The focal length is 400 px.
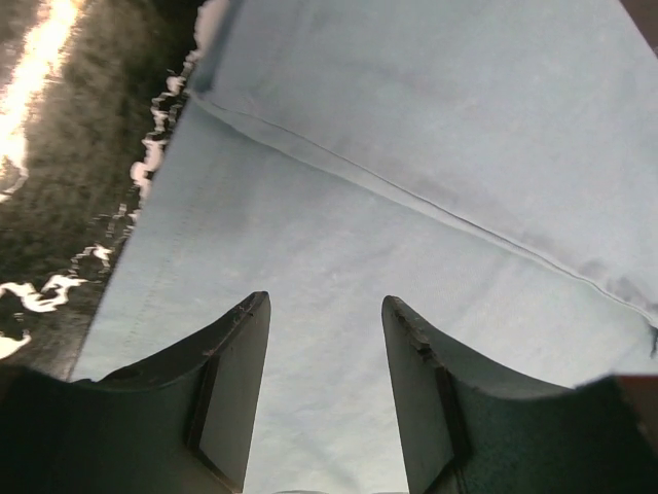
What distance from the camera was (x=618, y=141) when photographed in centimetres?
22.1

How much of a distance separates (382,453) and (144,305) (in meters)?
0.235

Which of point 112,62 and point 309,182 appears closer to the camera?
point 112,62

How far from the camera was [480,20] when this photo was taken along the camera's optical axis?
15.6 cm

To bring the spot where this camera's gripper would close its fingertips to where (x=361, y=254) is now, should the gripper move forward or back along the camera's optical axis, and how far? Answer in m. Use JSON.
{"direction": "forward", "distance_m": 0.052}

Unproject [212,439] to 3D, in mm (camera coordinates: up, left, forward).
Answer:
(-38, 24, 80)

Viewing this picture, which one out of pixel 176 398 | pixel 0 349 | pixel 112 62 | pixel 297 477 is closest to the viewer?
pixel 176 398

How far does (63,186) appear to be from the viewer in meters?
0.138

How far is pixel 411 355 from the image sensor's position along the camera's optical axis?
10.1 cm

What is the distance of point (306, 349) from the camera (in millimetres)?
224

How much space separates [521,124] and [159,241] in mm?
173

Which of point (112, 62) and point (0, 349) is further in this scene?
point (0, 349)

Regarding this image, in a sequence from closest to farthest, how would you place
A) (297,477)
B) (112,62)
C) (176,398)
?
(176,398) → (112,62) → (297,477)

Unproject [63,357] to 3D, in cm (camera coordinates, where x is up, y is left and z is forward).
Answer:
(-4.7, 11.7, 17.4)

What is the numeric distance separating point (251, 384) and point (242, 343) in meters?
0.021

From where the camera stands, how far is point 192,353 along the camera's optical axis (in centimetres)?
8.7

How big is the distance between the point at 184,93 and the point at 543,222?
8.08 inches

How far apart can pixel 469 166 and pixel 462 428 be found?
15.5 cm

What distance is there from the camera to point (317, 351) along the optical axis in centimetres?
22.7

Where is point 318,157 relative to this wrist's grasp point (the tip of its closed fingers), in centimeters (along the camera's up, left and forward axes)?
(5.7, 0.3, 1.6)

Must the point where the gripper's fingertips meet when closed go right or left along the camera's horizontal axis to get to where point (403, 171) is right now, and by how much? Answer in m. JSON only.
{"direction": "right", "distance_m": 0.035}

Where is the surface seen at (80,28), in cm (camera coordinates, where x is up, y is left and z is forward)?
(6.6, 7.4, 11.8)

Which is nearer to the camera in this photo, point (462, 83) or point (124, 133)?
point (124, 133)

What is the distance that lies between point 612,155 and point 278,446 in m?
0.270

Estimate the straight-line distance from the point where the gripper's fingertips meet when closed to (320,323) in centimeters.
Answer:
7.1

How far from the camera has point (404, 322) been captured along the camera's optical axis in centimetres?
11.2

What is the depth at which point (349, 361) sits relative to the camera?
24.2 cm
